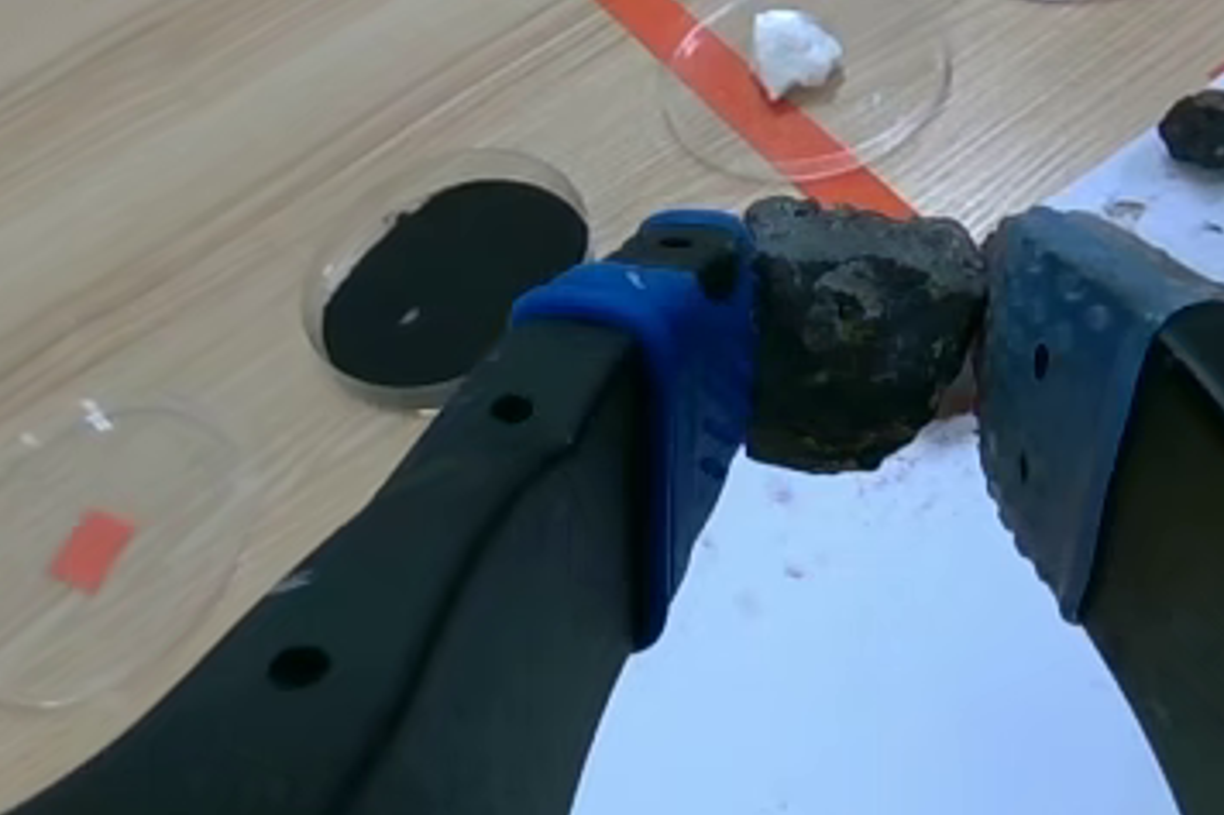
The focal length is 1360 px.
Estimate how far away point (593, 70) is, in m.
0.45
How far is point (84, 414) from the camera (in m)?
0.40
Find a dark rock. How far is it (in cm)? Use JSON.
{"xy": [875, 300], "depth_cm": 14.2}
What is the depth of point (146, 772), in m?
0.07
